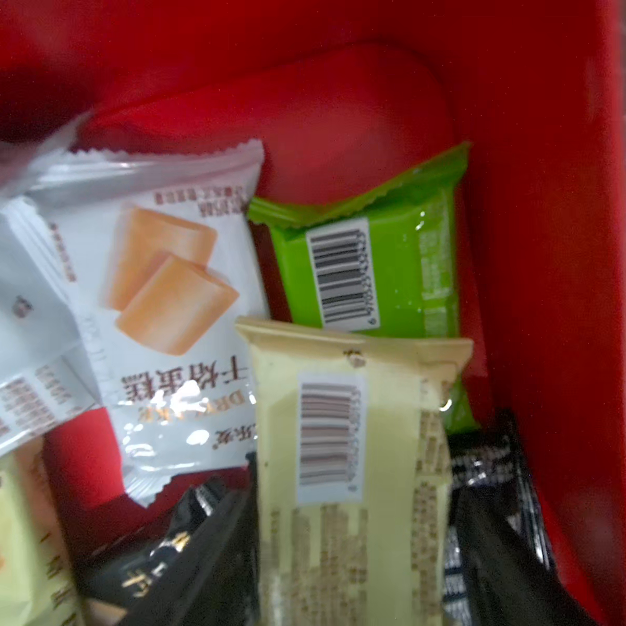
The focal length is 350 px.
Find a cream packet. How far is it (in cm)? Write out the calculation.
Position in the image: (349, 389)
Endpoints: (258, 472), (450, 490)
Size in pixels = sqrt((450 - 258)**2 + (490 - 472)**2) = 193 px
True size ~ 4.3 cm
Distance from the camera = focal length * true size / size in pixels = 350 * 4.3 / 193 = 7.8 cm
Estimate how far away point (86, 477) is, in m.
0.112
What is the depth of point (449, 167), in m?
0.085
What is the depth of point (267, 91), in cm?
8.9
